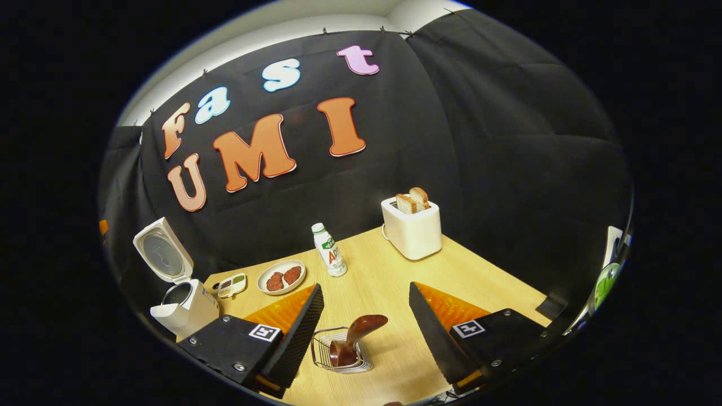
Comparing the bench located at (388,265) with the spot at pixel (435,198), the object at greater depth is the spot at pixel (435,198).
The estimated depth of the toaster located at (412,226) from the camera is 44cm.
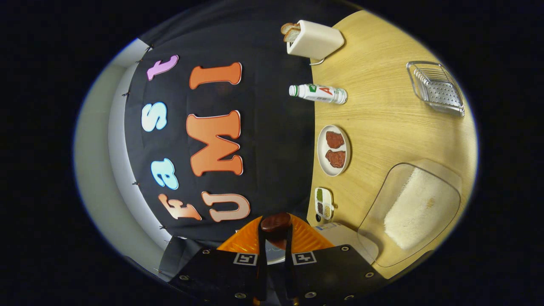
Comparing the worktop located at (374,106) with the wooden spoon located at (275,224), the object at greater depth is the worktop.
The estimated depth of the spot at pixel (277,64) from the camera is 56cm.
